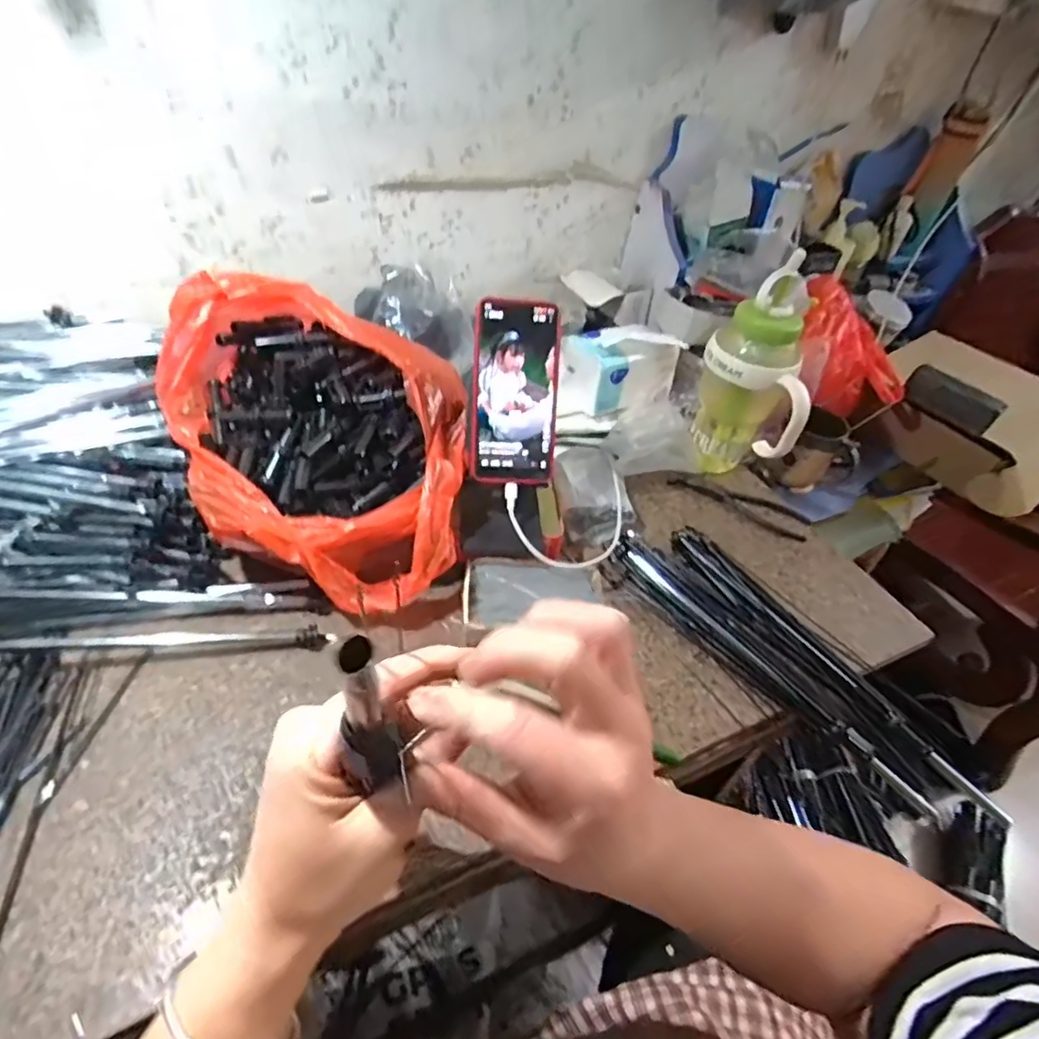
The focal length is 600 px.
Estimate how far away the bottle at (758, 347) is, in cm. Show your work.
Opposite edges: (802, 249), (703, 472)
Physical span parallel to the image plane ~ 29.5 cm
Span in pixels = sqrt((802 - 703)**2 + (472 - 249)**2) = 244 px
Distance from the camera = focal length * physical span / span in pixels = 600 * 29.5 / 244 = 72.5 cm
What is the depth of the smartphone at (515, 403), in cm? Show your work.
Opposite edges: (518, 299), (506, 484)
Physical span parallel to the image plane ~ 17.1 cm
Span in pixels = sqrt((518 - 506)**2 + (484 - 299)**2) = 185 px
Distance from the camera = focal length * physical span / span in pixels = 600 * 17.1 / 185 = 55.5 cm
